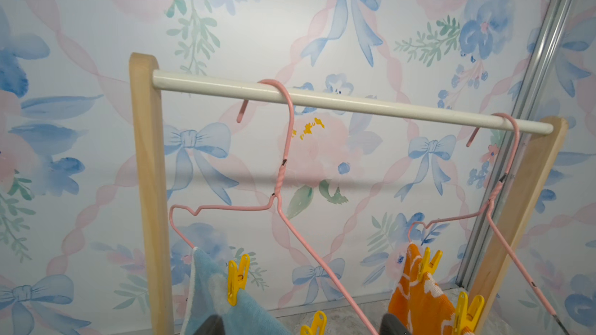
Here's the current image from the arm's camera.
**The towels at (430, 314) would linger in the frame longest under a pan in which direction, left or right?**
right

**If the picture stays fixed, which way must the frame move to put the towels at (430, 314) in the centre, left or right?**
right

